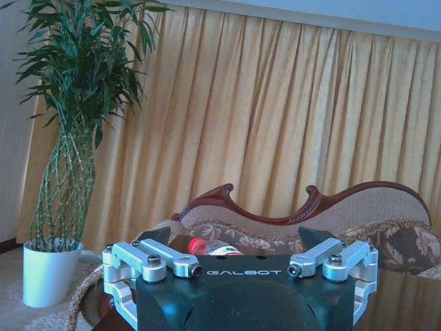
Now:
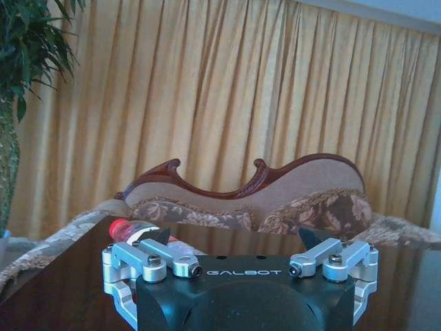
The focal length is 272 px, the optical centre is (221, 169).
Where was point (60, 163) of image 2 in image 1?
[124, 184]
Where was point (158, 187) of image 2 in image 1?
[212, 210]
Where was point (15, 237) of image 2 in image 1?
[85, 250]
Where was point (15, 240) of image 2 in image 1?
[84, 252]
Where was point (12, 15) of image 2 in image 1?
[99, 61]
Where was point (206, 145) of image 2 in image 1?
[257, 171]
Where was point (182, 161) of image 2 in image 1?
[235, 186]
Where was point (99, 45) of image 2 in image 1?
[163, 80]
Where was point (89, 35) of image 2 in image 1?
[155, 72]
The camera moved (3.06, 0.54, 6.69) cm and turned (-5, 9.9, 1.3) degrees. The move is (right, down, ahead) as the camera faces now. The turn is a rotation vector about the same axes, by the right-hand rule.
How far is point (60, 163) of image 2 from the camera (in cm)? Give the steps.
Same point in image 1: (124, 184)
Lens distortion: small
Corrected for the turn = (124, 184) rotated by (5, -9.9, -1.3) degrees = (67, 163)
Parallax in x = 67 - 60 = 7 px, too small to triangulate
Depth by eye: about 211.5 cm
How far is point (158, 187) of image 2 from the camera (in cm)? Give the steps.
Same point in image 1: (212, 210)
Lens distortion: small
Corrected for the turn = (212, 210) rotated by (5, -9.9, -1.3) degrees = (165, 187)
Parallax in x = 165 - 158 = 7 px, too small to triangulate
Depth by eye: about 168.2 cm
